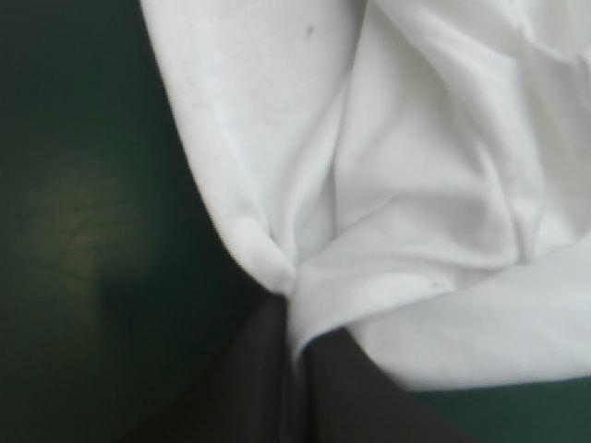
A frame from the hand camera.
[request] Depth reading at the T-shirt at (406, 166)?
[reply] 0.107 m
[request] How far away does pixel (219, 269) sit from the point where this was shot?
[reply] 0.116 m
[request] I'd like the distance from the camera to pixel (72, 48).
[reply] 0.107 m
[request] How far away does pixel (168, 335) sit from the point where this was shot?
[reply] 0.119 m
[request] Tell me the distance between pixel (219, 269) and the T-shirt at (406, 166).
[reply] 0.053 m
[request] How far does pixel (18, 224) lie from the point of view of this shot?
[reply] 0.113 m
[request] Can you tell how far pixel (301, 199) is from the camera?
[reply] 0.110 m
